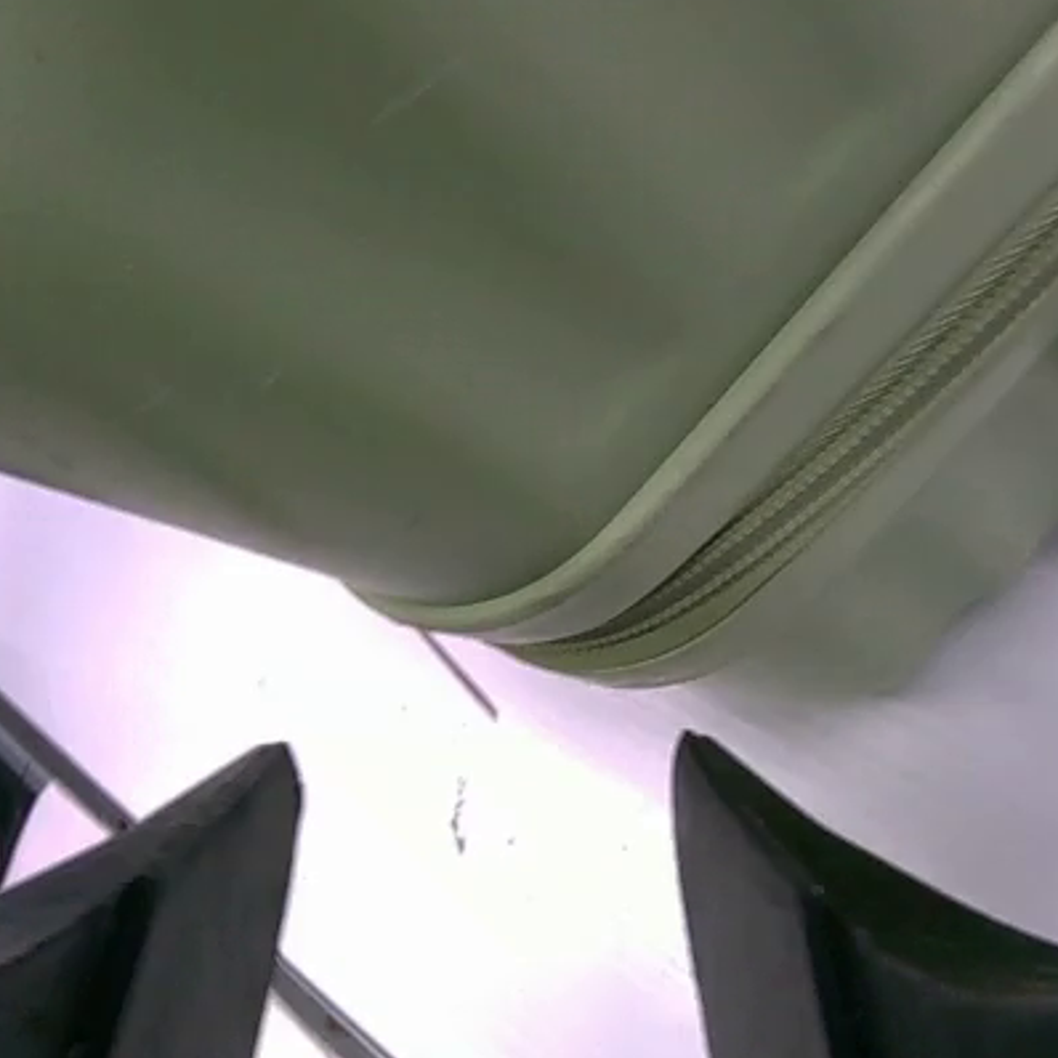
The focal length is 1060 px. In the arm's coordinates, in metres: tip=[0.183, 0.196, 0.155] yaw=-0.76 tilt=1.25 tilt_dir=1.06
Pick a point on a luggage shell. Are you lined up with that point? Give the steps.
Luggage shell: pixel (330, 245)
Where the gripper would land if lowered vertically: (830, 828)
Offset right in the picture ~ 0.040 m (as if seen from straight overhead; perspective puts the point's pixel left of the landing spot)
Offset up in the picture ~ 0.028 m
Picture right, in the arm's axes = (cos(yaw), sin(yaw)) = (cos(-0.76), sin(-0.76)) = (0.725, -0.689)
Picture up, in the arm's axes = (-sin(yaw), cos(yaw)) = (0.689, 0.725)
Move = offset right * picture right + offset up * picture up = 0.040 * (0.725, -0.689) + 0.028 * (0.689, 0.725) = (0.048, -0.007) m
Goal = tip + move = (0.183, 0.196) + (0.048, -0.007) = (0.231, 0.189) m
Length of the move = sqrt(0.048**2 + (-0.007)**2) = 0.049 m
Lined up (within 0.02 m)? 0.049 >= 0.02, so no
